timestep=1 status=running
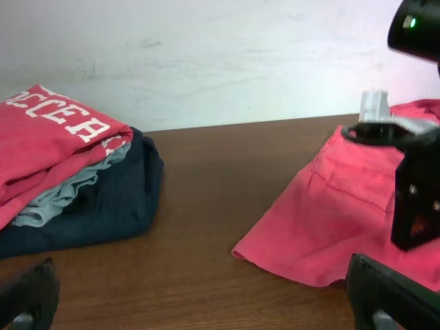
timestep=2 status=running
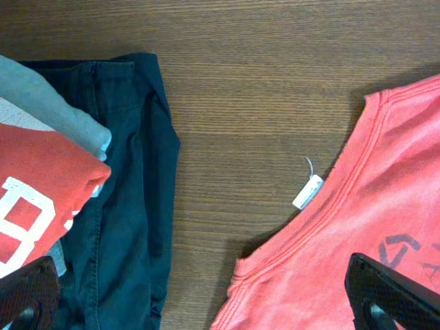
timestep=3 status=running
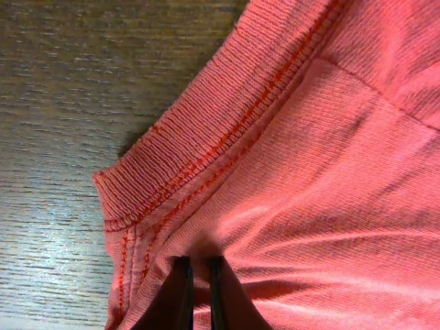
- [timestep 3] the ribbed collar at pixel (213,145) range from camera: 0.083 m
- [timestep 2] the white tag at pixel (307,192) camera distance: 0.266 m
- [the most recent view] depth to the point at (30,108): 0.082 m
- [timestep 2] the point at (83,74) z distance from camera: 0.226 m
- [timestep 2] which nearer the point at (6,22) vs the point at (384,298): the point at (384,298)
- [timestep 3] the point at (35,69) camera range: 0.078 m
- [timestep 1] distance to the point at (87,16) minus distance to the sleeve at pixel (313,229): 0.152 m
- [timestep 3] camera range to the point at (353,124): 0.078 m
